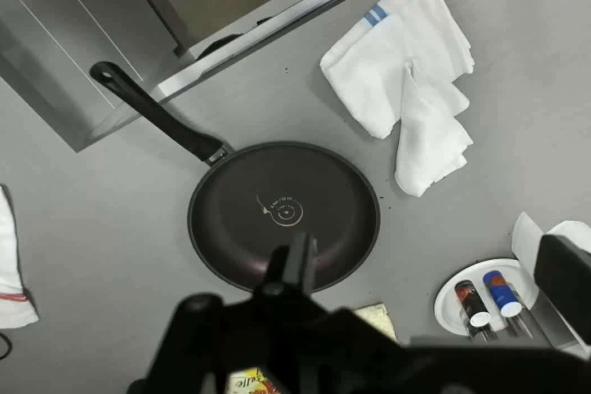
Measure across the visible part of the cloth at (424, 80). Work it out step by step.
Actual size: about 18.7 cm
Edges: (361, 124), (469, 51)
Size in pixels = sqrt((469 - 361)^2 + (124 - 51)^2) = 130 px
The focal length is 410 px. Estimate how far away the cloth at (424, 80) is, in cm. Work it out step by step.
Distance from the camera = focal length * actual size / size in pixels = 410 * 18.7 / 130 = 59.0 cm
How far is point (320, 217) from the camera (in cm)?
73.5
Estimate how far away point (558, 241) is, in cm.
15.0
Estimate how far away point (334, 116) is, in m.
0.641
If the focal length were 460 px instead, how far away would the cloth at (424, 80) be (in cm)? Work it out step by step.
Distance from the camera = focal length * actual size / size in pixels = 460 * 18.7 / 130 = 66.2 cm
